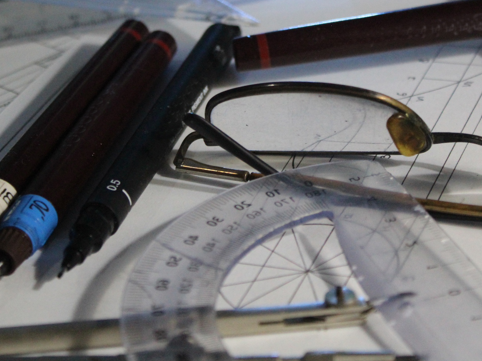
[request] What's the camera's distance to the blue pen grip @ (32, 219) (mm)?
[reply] 211 mm
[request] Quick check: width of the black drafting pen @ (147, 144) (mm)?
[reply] 10 mm
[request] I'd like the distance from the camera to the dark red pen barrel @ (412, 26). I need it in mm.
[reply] 263 mm
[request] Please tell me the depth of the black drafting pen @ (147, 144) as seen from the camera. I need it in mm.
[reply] 231 mm
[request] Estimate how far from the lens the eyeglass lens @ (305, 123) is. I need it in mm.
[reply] 236 mm
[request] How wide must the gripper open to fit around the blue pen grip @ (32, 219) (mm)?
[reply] 11 mm
